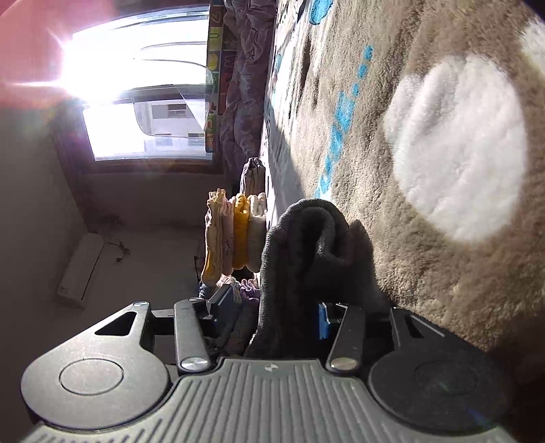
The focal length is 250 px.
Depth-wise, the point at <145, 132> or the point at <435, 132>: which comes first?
The point at <435, 132>.
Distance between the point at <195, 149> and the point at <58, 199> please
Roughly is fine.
5 ft.
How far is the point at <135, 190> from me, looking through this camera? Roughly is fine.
8 ft.
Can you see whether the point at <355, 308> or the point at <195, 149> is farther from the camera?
The point at <195, 149>.
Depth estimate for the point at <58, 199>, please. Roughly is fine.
6 ft.
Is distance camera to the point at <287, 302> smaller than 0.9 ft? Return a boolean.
True
